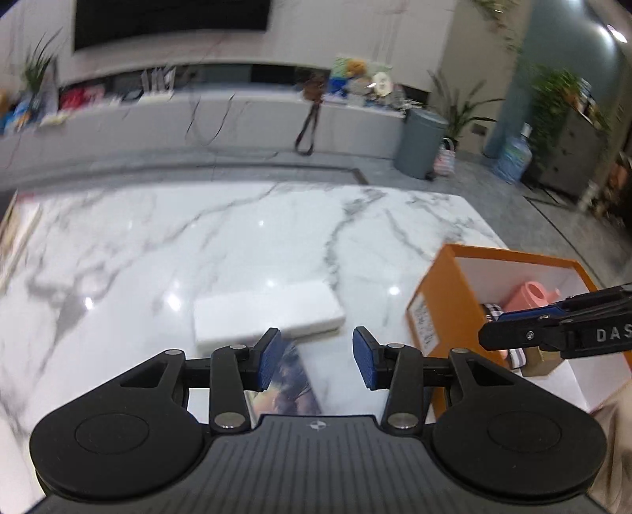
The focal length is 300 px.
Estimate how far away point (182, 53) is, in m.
1.27
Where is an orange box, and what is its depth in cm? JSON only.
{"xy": [446, 301], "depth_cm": 24.5}
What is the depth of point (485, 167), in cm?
222.8
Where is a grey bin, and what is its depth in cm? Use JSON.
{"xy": [421, 142], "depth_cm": 153.8}
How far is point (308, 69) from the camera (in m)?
1.55
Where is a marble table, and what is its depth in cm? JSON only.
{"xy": [198, 245], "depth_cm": 38.4}
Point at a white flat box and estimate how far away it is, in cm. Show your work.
Pixel: (269, 314)
Opposite edges: (193, 326), (338, 301)
Apparent size = √((338 − 193)² + (326 − 301)²) = 147 px
True size ≈ 15.1 cm
Distance = focal length × true size / apparent size = 300 × 15.1 / 147 = 30.8 cm
